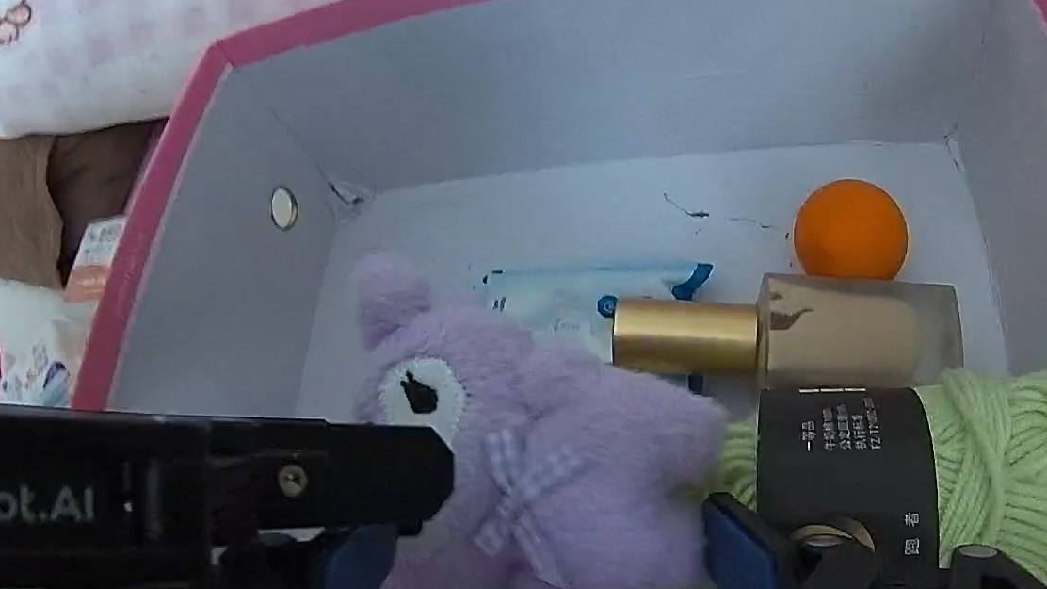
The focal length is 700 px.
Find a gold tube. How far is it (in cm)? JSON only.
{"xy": [657, 337], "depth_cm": 21.5}
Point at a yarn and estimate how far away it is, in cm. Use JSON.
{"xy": [1029, 486], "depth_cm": 12.8}
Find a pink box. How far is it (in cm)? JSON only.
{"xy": [548, 107], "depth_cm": 25.9}
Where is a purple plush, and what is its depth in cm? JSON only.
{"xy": [569, 515], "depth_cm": 14.0}
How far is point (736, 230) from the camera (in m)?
0.26
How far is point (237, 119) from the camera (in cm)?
24.4
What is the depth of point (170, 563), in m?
0.07
